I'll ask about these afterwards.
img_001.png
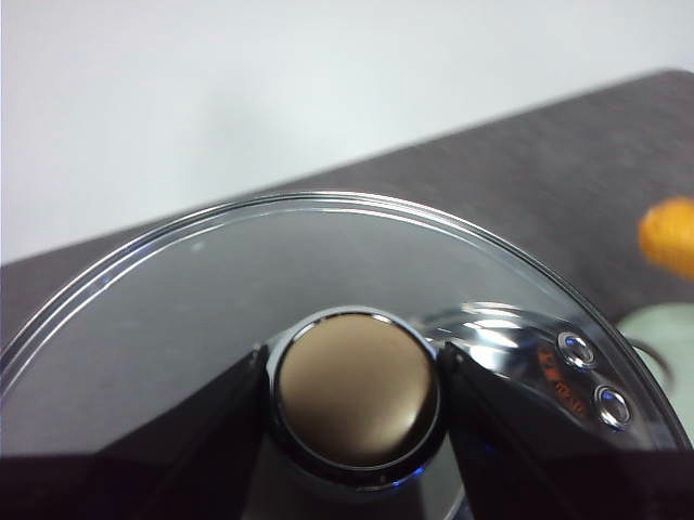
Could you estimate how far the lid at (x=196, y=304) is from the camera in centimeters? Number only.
17.7

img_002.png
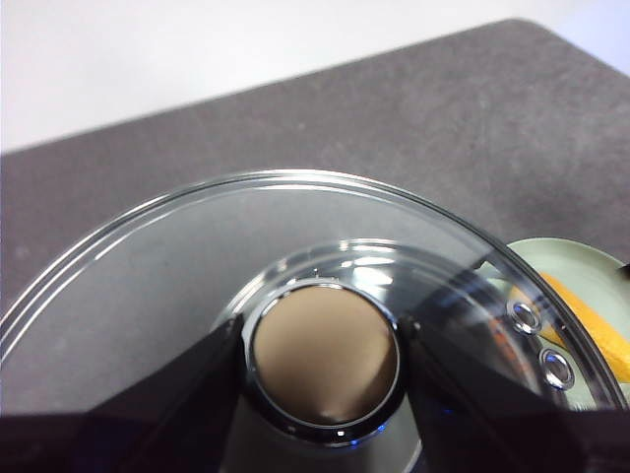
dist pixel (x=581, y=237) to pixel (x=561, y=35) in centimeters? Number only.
53.7

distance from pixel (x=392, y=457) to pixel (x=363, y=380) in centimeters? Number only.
3.4

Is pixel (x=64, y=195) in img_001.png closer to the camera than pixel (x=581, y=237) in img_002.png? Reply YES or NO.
NO.

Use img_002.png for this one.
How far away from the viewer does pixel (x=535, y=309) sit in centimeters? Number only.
16.8

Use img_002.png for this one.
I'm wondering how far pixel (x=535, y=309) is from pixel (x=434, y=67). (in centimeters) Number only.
71.8

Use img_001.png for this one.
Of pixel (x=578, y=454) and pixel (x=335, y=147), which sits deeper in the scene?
pixel (x=335, y=147)

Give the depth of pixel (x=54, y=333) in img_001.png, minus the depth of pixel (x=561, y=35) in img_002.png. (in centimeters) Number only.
-71.2

